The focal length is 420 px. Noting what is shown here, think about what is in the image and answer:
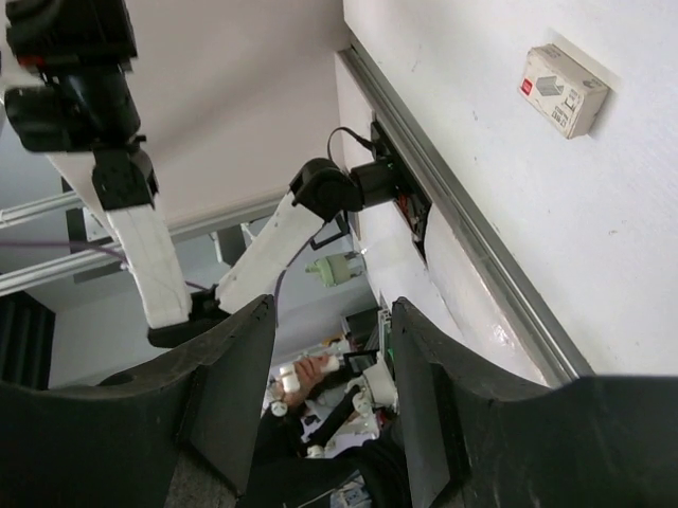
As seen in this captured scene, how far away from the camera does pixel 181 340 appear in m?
0.581

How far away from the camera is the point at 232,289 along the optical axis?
0.596 meters

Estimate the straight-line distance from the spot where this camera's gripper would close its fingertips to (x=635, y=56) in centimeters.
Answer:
19.5

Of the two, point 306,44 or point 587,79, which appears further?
point 306,44

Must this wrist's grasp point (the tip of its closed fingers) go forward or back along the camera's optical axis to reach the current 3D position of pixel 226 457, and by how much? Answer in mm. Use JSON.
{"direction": "back", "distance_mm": 57}

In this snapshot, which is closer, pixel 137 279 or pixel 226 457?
pixel 226 457

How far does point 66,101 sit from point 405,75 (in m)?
0.379

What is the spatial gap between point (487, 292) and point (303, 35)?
54.0cm

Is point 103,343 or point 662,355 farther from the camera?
point 103,343

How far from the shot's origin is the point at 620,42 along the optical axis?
0.209m

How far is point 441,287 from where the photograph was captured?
1.902 ft

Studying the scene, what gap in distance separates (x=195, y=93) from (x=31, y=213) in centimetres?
80.8

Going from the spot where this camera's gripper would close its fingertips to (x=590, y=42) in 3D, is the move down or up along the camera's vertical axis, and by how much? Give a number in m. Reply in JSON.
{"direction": "up", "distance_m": 0.134}

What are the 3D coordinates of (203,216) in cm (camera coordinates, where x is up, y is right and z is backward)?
(7.9, -32.9, -94.6)

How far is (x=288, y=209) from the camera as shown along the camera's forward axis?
1.876 ft

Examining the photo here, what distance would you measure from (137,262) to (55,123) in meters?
0.183

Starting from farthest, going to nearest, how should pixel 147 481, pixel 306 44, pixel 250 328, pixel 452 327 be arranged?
pixel 306 44 > pixel 452 327 > pixel 250 328 > pixel 147 481

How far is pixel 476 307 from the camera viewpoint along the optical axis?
0.476 metres

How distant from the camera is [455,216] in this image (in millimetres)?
481

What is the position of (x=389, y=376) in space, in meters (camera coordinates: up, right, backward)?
(-0.334, 0.109, -1.108)

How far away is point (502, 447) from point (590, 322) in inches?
11.56

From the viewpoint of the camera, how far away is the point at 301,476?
98.2 centimetres

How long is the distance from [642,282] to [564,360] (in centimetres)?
13.5

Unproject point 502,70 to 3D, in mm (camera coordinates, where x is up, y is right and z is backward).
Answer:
(135, 115, -308)

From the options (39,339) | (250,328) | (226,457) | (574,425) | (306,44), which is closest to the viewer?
(574,425)

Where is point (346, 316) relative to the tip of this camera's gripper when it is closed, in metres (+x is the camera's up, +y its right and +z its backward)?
(-0.480, -0.004, -3.000)

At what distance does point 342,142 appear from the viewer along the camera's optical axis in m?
0.915
